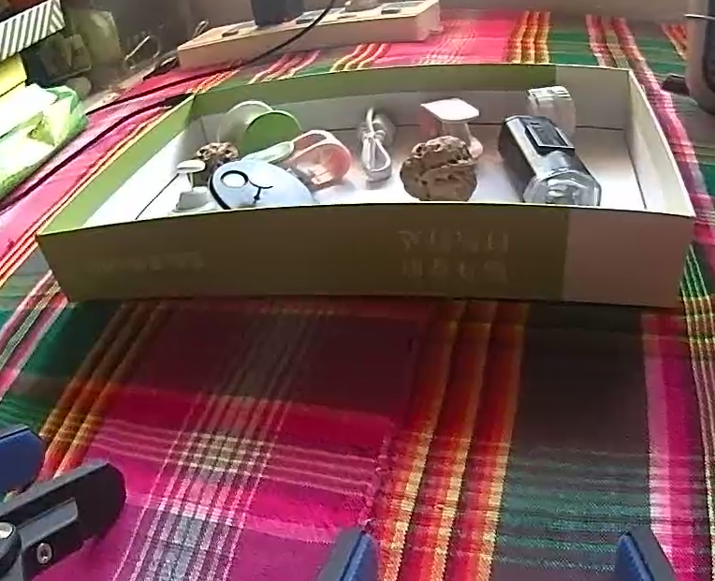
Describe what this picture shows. A shallow open box holding assorted small items sits on a colorful plaid cloth, with parts of robotic grippers visible along the lower edge.
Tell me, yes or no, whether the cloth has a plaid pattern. Yes, the cloth has a plaid pattern.
Range to the shallow green cardboard box seen at (309, 263)? Don't use digits. nineteen centimetres
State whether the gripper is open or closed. The gripper looks open, with its two blue-tipped fingers spread apart.
What is the depth value of the black flashlight seen at (547, 160)? Don't use digits. twenty-one centimetres
Tell me the distance from the camera to the spot seen at (257, 183). Don't use digits. twenty-three centimetres
